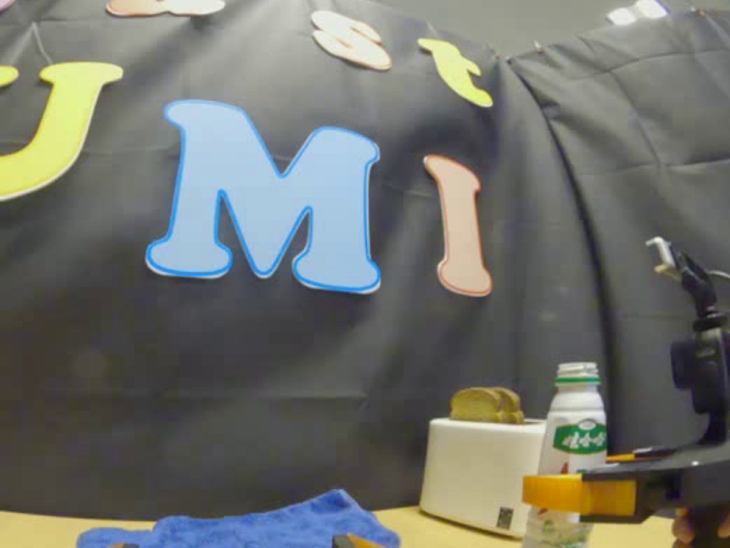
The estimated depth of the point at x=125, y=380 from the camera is 49.3 cm.
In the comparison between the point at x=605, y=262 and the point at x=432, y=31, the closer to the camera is the point at x=605, y=262.
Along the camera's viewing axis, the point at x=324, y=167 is 71.7 cm out.
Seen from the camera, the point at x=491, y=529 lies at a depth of 49.7 cm.
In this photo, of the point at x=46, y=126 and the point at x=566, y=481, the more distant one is the point at x=46, y=126.
